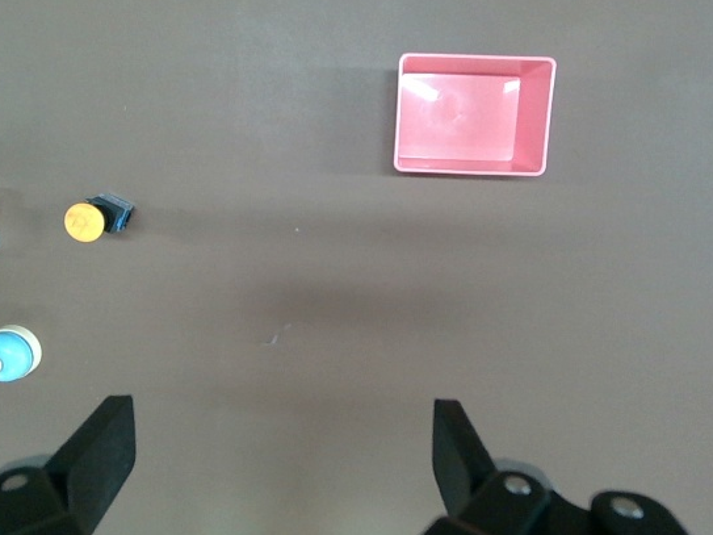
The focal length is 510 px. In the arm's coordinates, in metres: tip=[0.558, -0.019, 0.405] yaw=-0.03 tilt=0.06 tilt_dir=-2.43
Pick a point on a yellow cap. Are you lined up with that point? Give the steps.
Yellow cap: pixel (84, 218)
Going straight down, the gripper lands at: (325, 223)
Offset right in the picture: about -0.235 m
Offset up in the picture: about 0.017 m
Picture right, in the arm's axes = (cos(yaw), sin(yaw)) = (cos(-0.03), sin(-0.03)) = (1.000, -0.030)
Picture up, in the arm's axes = (-sin(yaw), cos(yaw)) = (0.030, 1.000)
Move = offset right * picture right + offset up * picture up = -0.235 * (1.000, -0.030) + 0.017 * (0.030, 1.000) = (-0.234, 0.024) m
Target = tip + move = (0.558, -0.019) + (-0.234, 0.024) = (0.324, 0.005) m
Distance to move = sqrt((-0.234)^2 + 0.024^2) = 0.235 m
Lined up (within 0.02 m)? 0.235 >= 0.02, so no
